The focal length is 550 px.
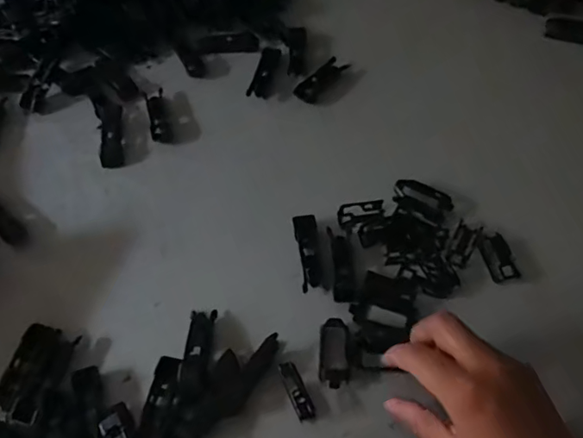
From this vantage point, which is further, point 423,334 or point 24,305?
point 24,305

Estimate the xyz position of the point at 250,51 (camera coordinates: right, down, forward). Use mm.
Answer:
(-43, -177, 582)

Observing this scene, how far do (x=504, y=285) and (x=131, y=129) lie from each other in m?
0.358

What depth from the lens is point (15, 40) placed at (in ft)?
1.820

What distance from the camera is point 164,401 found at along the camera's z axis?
0.384 meters

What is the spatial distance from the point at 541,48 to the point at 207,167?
400mm

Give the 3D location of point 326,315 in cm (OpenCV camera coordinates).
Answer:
(2.6, 7.2, 41.5)

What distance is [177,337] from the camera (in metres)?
0.420

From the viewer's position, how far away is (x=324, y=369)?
393mm

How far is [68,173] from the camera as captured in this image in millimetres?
501

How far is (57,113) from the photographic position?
1.761 ft

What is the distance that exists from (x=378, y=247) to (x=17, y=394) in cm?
28.8

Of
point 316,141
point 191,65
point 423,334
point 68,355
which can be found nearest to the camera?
point 423,334

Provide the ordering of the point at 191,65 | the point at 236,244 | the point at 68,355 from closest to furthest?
1. the point at 68,355
2. the point at 236,244
3. the point at 191,65

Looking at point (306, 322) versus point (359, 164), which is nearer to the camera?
point (306, 322)

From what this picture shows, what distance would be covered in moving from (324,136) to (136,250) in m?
0.196

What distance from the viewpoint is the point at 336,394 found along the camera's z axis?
390mm

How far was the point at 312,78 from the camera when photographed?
55.0 centimetres

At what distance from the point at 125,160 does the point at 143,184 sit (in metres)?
0.032

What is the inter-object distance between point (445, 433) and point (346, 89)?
0.331 m

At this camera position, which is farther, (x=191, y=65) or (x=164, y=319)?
(x=191, y=65)

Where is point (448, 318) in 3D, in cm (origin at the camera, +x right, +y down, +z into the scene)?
(9.9, 6.3, 34.7)

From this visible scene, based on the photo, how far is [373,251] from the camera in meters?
0.450
